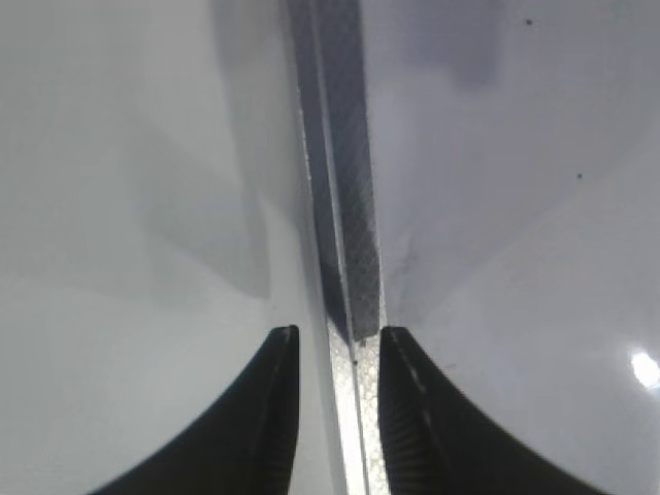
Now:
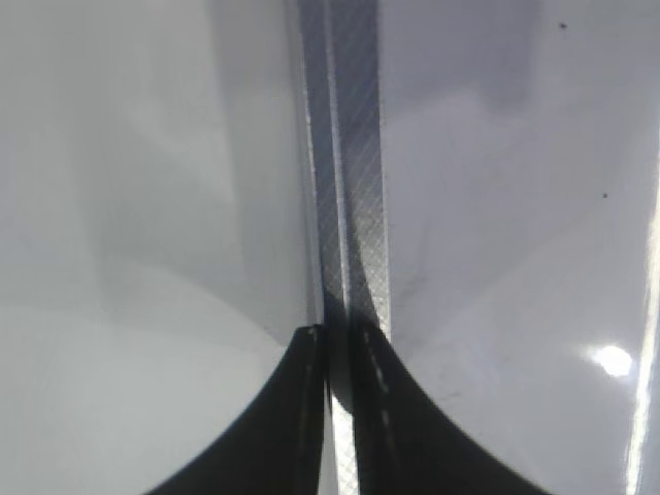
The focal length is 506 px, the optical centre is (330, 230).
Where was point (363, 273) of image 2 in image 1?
[357, 252]
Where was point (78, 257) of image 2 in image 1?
[107, 241]
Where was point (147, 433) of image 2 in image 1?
[168, 404]
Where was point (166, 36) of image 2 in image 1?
[180, 47]
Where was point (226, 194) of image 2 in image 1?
[234, 184]
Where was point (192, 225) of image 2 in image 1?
[205, 212]
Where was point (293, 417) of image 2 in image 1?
on the gripper
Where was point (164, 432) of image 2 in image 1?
[183, 403]
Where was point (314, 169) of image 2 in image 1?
[308, 156]
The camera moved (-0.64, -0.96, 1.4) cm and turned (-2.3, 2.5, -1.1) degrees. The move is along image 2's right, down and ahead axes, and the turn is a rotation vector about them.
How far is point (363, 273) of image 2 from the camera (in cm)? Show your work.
In image 1: (357, 252)
Lens distortion: small
Corrected for the turn = (357, 252) rotated by (2.3, -2.5, 1.1) degrees = (335, 232)
Parallax in y = 232 − 273 = -41 px
Pixels from centre = 232 − 230 = 2 px
Depth = (focal length × move down − pixels from centre × move ahead) ÷ parallax = (506 × (-0.96) − 2 × 1.4) ÷ (-41) = (-485.76 − 2.8) ÷ (-41) = -488.56 ÷ (-41) = 11.9 cm
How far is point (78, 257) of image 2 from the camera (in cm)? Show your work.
In image 1: (107, 241)
Lens distortion: small
Corrected for the turn = (107, 241) rotated by (2.3, -2.5, 1.1) degrees = (80, 216)
Parallax in y = 216 − 257 = -41 px
Pixels from centre = 216 − 230 = -14 px
Depth = (focal length × move down − pixels from centre × move ahead) ÷ parallax = (506 × (-0.96) − (-14) × 1.4) ÷ (-41) = (-485.76 − (-19.6)) ÷ (-41) = -466.16 ÷ (-41) = 11.4 cm
